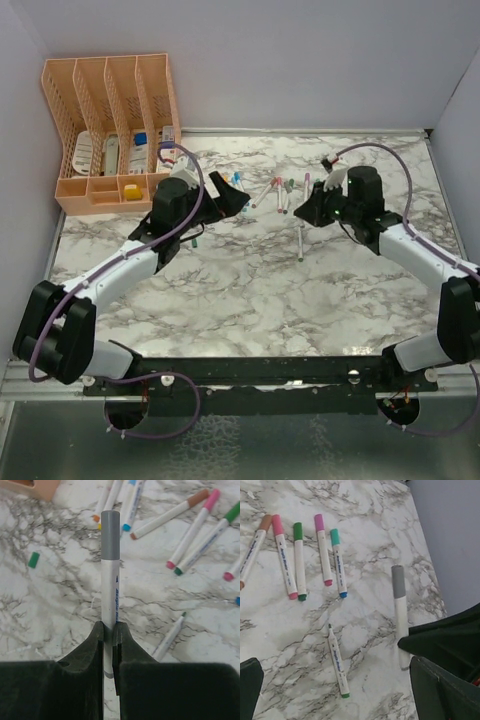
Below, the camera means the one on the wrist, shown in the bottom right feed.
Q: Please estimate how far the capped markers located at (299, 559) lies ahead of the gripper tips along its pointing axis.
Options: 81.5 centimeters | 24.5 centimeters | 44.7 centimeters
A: 24.5 centimeters
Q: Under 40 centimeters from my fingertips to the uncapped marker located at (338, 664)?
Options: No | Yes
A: Yes
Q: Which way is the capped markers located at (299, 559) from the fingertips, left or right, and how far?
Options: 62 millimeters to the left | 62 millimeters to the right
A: 62 millimeters to the left
